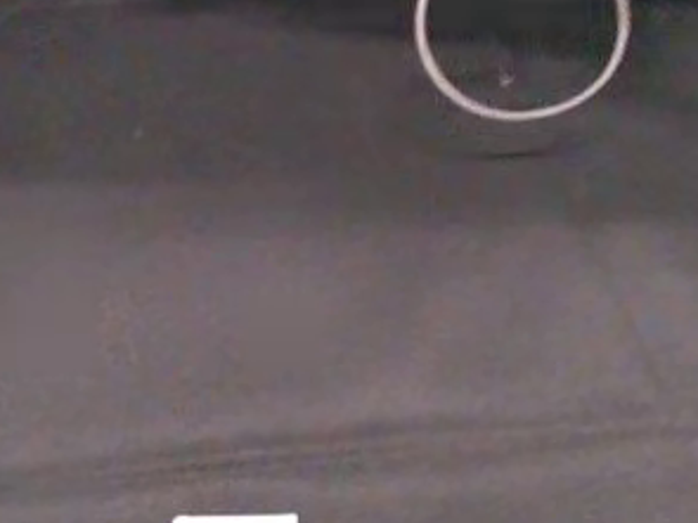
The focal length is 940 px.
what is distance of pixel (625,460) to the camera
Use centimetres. About 30.2 centimetres.
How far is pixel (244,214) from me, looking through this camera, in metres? 0.361 metres or so.
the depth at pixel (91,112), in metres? About 0.393 metres from the camera.
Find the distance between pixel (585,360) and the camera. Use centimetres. 32.7 centimetres.
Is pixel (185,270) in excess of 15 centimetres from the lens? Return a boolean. true
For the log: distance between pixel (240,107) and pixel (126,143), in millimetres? I get 52 millimetres.
